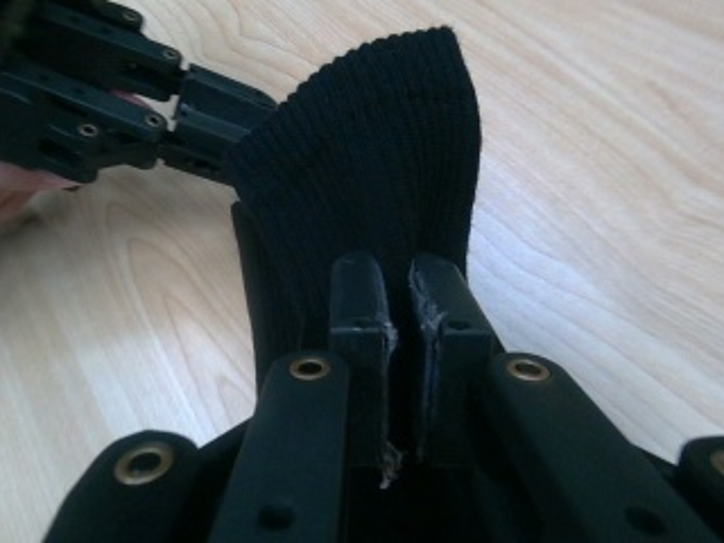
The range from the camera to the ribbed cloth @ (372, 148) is 11.2 centimeters.
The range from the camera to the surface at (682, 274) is 18.3 centimeters.
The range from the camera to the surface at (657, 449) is 15.9 centimeters.
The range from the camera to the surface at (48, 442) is 19.1 centimeters.
